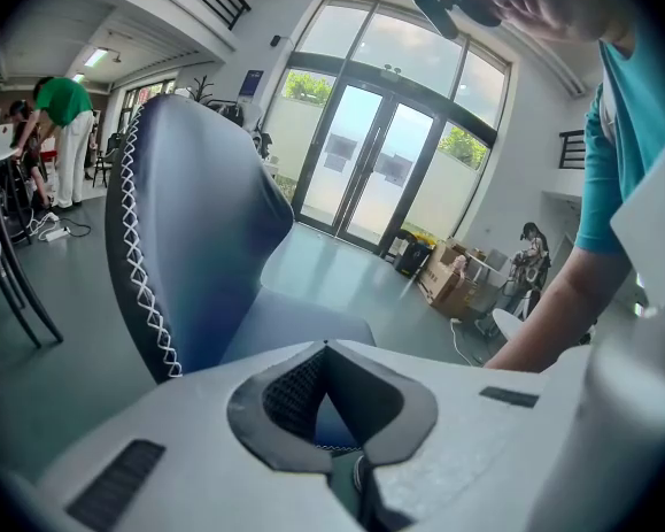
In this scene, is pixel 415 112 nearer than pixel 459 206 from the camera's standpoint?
Yes

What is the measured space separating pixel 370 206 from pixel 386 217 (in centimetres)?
31.8

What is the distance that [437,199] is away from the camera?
241.3cm

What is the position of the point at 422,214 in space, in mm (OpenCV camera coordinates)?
(1437, -812, 2540)

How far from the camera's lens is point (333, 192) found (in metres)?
2.590

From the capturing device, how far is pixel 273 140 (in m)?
2.346

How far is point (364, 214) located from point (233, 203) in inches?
103.33

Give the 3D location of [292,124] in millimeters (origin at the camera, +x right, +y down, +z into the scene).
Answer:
(-626, -2249, 2227)

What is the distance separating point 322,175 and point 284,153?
74.0 centimetres

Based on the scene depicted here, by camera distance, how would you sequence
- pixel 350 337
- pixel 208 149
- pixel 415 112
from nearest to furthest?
pixel 208 149
pixel 350 337
pixel 415 112

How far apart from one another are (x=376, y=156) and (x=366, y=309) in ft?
7.197

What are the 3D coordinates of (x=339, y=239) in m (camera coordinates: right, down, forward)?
(0.116, -0.441, 2.862)

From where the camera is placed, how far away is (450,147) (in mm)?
2073

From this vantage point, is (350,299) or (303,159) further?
(303,159)

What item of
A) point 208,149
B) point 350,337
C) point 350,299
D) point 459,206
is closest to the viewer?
point 208,149

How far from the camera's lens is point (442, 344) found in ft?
4.715

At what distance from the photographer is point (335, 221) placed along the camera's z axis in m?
2.755

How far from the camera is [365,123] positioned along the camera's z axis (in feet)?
6.920

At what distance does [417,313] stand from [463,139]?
275.3 cm

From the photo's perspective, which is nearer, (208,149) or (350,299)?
(208,149)

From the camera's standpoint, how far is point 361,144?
2.245 meters

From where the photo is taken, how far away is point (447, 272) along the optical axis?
6.236 ft

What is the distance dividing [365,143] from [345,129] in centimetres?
38.3
